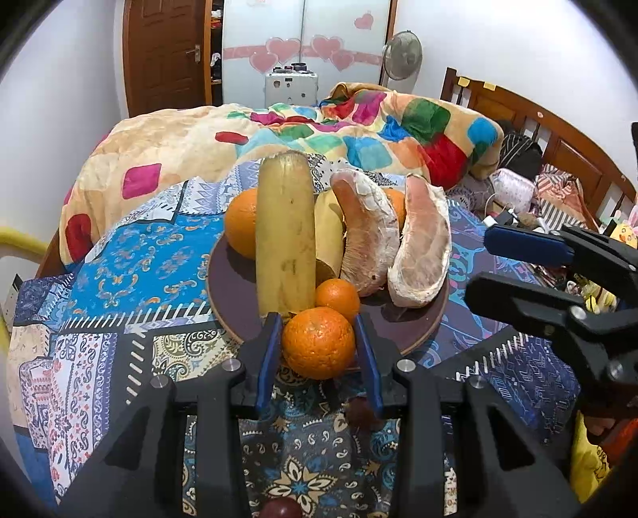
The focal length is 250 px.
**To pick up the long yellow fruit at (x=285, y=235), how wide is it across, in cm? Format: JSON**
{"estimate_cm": 3.5}

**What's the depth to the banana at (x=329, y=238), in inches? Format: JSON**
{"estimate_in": 7.0}

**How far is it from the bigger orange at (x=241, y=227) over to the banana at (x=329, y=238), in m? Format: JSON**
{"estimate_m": 0.065}

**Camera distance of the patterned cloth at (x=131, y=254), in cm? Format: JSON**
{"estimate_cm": 20.0}

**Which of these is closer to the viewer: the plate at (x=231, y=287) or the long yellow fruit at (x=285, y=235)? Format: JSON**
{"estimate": "long yellow fruit"}

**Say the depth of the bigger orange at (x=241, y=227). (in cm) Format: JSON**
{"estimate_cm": 17.2}

